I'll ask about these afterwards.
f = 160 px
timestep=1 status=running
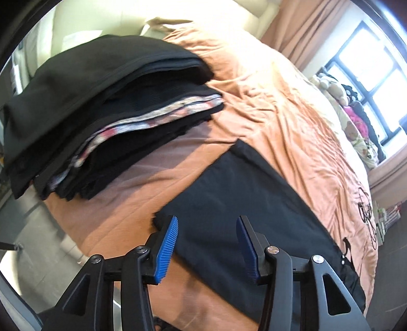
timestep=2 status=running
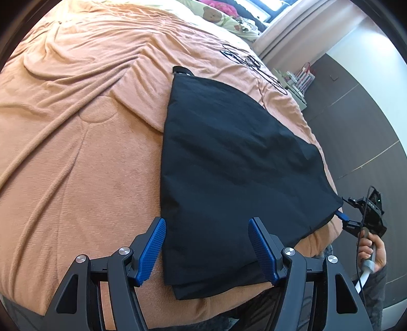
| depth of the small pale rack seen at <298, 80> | 1.341 metres. |
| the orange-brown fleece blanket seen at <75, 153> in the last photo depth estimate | 0.122 metres. |
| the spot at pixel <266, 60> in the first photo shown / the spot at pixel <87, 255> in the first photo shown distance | 0.893 metres. |
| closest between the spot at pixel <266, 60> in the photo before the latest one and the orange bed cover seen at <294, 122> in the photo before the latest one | The orange bed cover seen at <294, 122> in the photo before the latest one. |
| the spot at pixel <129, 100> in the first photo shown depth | 0.122 metres. |
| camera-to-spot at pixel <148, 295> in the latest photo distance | 0.094 metres. |
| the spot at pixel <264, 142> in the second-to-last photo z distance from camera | 0.373 metres. |
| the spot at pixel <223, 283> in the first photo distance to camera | 0.159 metres. |
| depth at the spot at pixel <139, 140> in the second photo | 0.171 metres. |
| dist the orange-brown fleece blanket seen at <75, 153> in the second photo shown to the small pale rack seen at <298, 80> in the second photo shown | 1.921 metres. |
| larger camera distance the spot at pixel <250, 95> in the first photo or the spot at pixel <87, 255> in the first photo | The spot at pixel <250, 95> in the first photo. |
